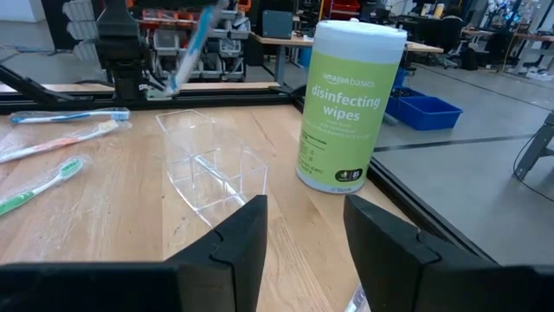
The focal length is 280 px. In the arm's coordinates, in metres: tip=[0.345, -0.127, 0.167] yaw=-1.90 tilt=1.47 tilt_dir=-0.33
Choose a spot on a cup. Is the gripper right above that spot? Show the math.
Cup: pixel (212, 169)
Going straight down, the gripper lands: below the image
Error right in the image: about -0.099 m
Error up in the image: about 0.276 m
Image right, in the arm's axes = (cos(yaw), sin(yaw)) = (cos(-1.90), sin(-1.90)) = (-0.323, -0.946)
Image up, in the arm's axes = (-sin(yaw), cos(yaw)) = (0.946, -0.323)
Move = error right * image right + error up * image up = -0.099 * (-0.323, -0.946) + 0.276 * (0.946, -0.323) = (0.293, 0.005) m
Goal = tip + move = (0.345, -0.127) + (0.293, 0.005) = (0.638, -0.122) m
Distance to move = sqrt(0.293^2 + 0.005^2) = 0.293 m
Lined up (within 0.02 m)? 0.293 >= 0.02, so no
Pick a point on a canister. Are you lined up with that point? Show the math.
Canister: pixel (348, 104)
Going straight down, the gripper lands: below the image
Error right in the image: about 0.071 m
Error up in the image: about 0.228 m
Image right, in the arm's axes = (cos(yaw), sin(yaw)) = (cos(-1.90), sin(-1.90)) = (-0.323, -0.946)
Image up, in the arm's axes = (-sin(yaw), cos(yaw)) = (0.946, -0.323)
Move = error right * image right + error up * image up = 0.071 * (-0.323, -0.946) + 0.228 * (0.946, -0.323) = (0.193, -0.141) m
Goal = tip + move = (0.345, -0.127) + (0.193, -0.141) = (0.538, -0.268) m
Distance to move = sqrt(0.193^2 + (-0.141)^2) = 0.239 m
Lined up (within 0.02 m)? 0.239 >= 0.02, so no
